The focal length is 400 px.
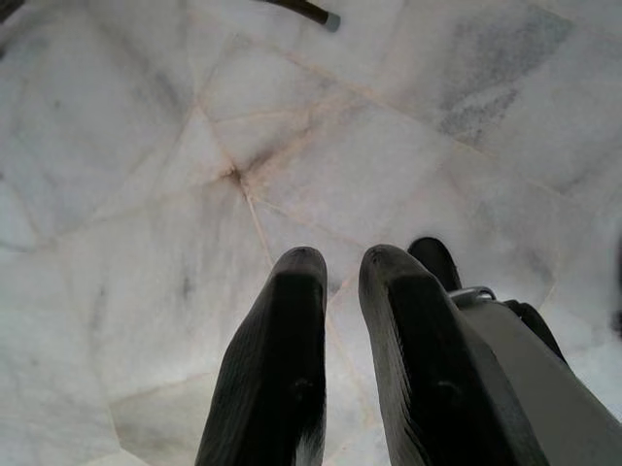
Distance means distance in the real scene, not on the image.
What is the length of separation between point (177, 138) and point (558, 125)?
65.7cm

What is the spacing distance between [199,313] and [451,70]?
611 mm

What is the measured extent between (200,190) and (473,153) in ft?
1.57

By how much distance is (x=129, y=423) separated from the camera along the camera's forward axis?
0.74 m

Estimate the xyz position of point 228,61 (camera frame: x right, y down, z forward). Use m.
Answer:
(-0.155, -0.312, 0.713)

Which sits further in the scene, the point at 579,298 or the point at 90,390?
the point at 90,390

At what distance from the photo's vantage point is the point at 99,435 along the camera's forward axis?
2.459 ft

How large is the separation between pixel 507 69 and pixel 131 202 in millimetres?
703

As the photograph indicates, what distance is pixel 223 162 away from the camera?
2.327 feet

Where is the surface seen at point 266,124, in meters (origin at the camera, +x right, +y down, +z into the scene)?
(-0.084, -0.192, 0.699)

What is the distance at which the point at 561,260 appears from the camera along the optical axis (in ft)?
2.08

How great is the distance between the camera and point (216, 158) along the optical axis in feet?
2.33

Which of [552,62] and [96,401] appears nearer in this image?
[552,62]

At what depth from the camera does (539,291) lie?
2.097ft

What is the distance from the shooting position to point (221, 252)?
70.8 centimetres

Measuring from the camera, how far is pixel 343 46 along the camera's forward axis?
2.235ft

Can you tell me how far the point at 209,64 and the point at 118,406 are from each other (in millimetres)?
666

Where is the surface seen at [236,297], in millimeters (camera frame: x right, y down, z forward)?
(-139, 117, 705)

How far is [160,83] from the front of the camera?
2.417 feet

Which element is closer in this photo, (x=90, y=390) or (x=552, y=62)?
(x=552, y=62)

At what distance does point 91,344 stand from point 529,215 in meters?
0.82
